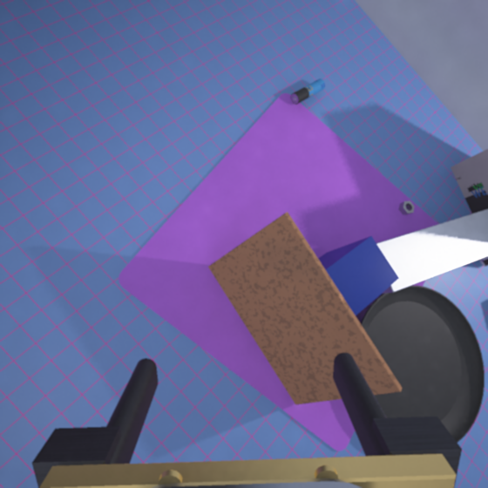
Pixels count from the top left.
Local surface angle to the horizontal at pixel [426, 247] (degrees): 0
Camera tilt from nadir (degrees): 21
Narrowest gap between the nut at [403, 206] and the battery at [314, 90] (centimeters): 18.2
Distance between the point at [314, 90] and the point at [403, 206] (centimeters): 18.9
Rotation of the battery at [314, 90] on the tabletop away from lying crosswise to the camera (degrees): 38
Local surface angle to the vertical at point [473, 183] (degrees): 0
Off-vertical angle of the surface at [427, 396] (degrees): 90
